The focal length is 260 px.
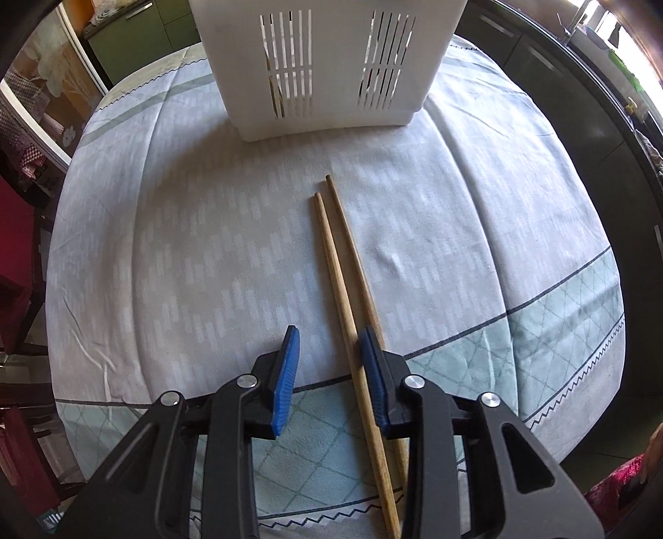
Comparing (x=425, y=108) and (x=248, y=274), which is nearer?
(x=248, y=274)

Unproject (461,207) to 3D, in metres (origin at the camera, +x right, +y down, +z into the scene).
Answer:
(0.089, -0.044, 0.153)

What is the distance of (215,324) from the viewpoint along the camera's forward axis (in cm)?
12.8

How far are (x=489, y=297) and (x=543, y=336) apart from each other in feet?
0.203

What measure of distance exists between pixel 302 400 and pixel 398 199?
0.424 feet

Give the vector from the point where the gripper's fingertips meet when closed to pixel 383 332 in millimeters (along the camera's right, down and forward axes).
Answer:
(29, -3, 0)

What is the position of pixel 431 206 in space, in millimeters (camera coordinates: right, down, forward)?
(66, -42, 151)

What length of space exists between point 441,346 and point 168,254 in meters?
0.172

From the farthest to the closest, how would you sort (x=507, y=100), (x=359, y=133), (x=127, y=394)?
(x=507, y=100)
(x=359, y=133)
(x=127, y=394)

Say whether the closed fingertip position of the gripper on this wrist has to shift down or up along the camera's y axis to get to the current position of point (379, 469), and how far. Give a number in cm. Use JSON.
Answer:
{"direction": "down", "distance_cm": 7.3}

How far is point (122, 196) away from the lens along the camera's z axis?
0.146m

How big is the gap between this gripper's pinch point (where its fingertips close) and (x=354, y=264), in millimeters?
42

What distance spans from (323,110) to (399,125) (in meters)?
0.064

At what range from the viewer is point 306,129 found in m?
0.158

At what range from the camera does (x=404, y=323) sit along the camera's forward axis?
133 millimetres

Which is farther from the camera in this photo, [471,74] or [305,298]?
[471,74]

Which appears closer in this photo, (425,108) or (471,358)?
(471,358)

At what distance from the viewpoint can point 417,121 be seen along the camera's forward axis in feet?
0.559

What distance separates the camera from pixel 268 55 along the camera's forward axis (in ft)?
0.303

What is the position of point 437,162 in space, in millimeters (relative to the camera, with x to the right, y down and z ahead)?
(78, -79, 161)

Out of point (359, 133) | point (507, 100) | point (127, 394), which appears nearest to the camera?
point (127, 394)

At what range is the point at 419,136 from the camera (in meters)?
0.166

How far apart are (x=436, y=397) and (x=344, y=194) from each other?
122mm

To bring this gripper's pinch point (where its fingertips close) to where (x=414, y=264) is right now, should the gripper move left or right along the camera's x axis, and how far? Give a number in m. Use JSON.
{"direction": "right", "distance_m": 0.049}

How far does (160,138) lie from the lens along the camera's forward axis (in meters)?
0.161

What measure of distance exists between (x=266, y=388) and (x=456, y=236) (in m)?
0.138

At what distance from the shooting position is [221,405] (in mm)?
64
